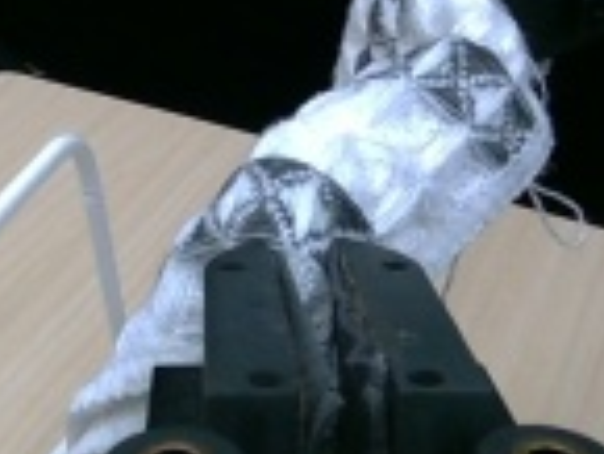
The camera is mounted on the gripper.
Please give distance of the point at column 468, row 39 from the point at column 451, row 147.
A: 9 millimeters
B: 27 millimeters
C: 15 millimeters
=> B
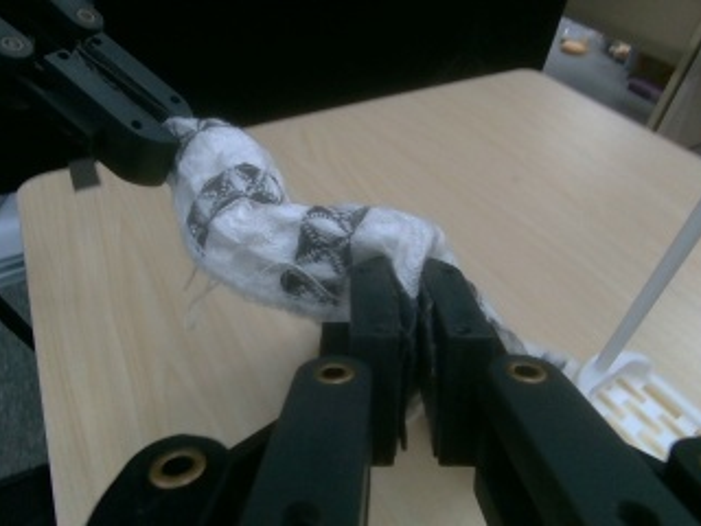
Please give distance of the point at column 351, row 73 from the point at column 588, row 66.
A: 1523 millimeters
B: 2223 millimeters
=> A
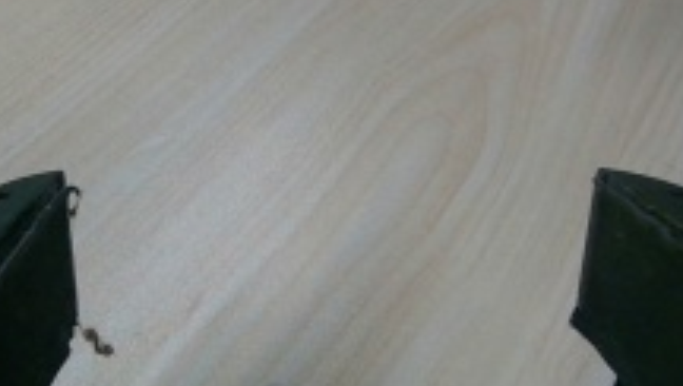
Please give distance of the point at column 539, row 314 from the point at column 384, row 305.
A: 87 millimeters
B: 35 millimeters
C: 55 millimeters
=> B
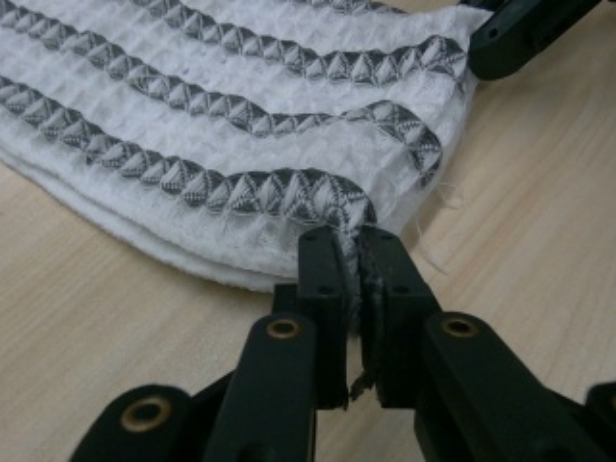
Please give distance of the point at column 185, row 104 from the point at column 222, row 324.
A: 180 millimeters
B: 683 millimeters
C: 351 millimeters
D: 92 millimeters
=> D
